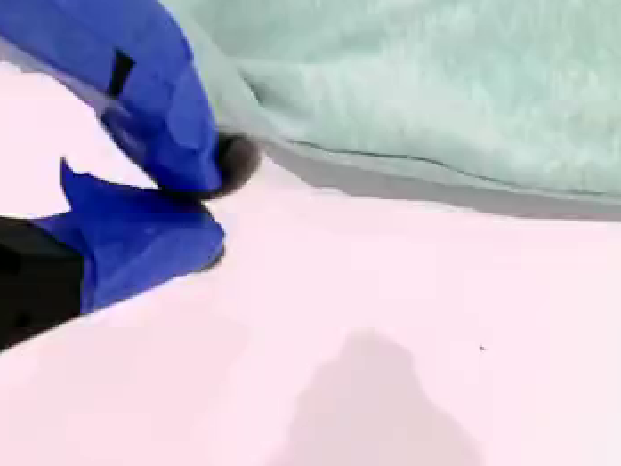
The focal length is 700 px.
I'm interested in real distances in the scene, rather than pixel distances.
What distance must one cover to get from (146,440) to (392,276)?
0.074 m

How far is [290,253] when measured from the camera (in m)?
0.166

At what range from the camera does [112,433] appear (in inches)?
6.89

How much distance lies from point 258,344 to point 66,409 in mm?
64

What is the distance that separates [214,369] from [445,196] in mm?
67

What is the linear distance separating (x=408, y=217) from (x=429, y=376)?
3.4 cm

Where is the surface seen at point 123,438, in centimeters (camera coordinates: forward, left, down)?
(17.3, 4.8, 5.3)

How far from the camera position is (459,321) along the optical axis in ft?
0.459

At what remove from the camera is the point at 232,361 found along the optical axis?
0.164 m

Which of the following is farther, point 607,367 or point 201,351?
point 201,351

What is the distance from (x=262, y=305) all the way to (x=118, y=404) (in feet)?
0.160

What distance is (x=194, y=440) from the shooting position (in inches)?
6.38

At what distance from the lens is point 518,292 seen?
13.6cm

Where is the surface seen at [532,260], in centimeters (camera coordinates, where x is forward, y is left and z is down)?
(13.7, -4.2, 0.5)

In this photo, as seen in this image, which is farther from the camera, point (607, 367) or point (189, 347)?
point (189, 347)

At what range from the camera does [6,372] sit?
20.3cm

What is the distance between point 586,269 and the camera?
0.131 m

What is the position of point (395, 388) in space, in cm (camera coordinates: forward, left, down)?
(14.2, -1.7, 3.2)

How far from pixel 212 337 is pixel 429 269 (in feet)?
0.185

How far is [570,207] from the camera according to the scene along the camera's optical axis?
0.136 m
